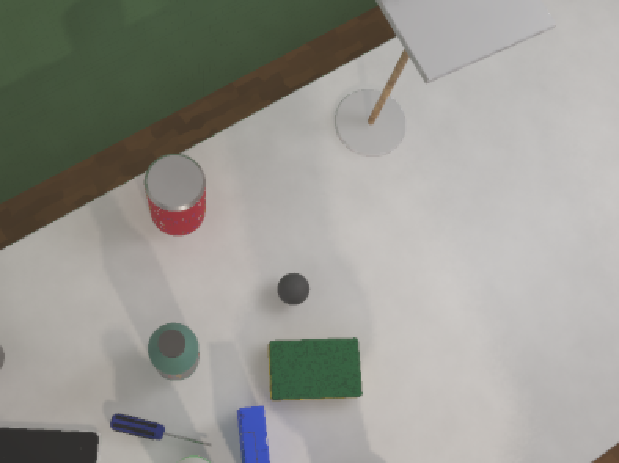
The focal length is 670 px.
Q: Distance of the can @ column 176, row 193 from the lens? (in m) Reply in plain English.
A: Close to 0.797 meters.
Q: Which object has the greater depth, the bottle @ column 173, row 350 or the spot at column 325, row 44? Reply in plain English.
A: I'd go with the spot at column 325, row 44.
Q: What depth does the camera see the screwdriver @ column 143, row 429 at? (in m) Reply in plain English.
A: 0.793 meters or so.
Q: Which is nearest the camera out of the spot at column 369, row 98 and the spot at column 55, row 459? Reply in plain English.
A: the spot at column 55, row 459
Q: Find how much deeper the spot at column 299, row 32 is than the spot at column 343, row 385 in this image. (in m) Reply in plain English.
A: The spot at column 299, row 32 sits 0.794 meters further back.
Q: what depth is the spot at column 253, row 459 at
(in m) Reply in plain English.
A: Around 0.754 meters.
